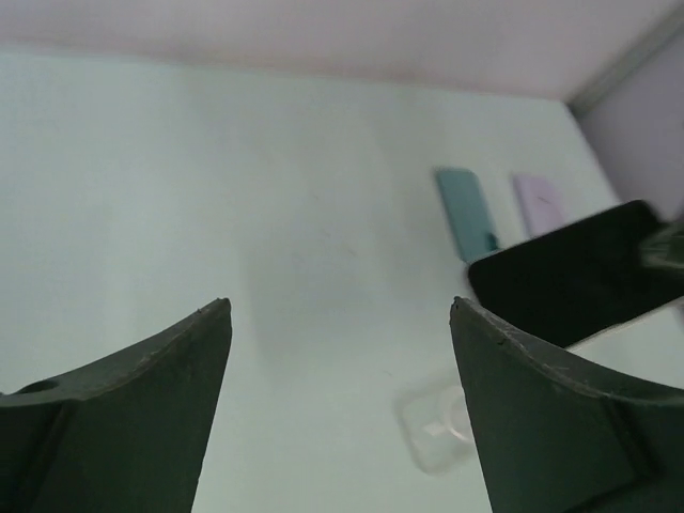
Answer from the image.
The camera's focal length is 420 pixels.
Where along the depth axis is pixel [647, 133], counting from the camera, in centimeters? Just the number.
72

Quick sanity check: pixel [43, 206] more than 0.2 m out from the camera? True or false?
true

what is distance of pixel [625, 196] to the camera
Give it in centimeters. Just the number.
76

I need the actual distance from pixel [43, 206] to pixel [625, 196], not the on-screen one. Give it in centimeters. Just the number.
88

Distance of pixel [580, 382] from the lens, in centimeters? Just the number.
8

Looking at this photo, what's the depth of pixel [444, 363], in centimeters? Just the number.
48

